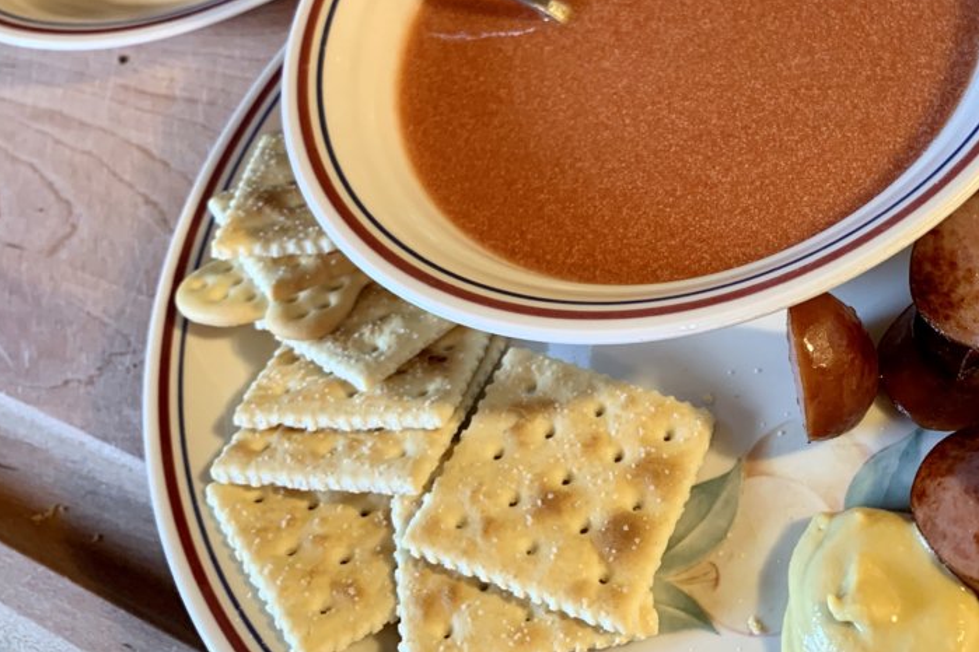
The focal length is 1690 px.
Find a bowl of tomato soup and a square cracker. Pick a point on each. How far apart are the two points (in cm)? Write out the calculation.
Bowl of tomato soup: pixel (693, 35), depth ≈ 33.8 cm
Square cracker: pixel (565, 491), depth ≈ 33.3 cm
Offset across the image ≈ 9.4 cm
Depth offset = 33.8 - 33.3 = 0.5 cm
Total distance = √(offset across the image² + depth offset²) = √(9.4² + 0.5²) = 9.4 cm
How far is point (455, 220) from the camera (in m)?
0.330
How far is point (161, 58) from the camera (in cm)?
42.7
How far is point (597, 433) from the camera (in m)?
0.340
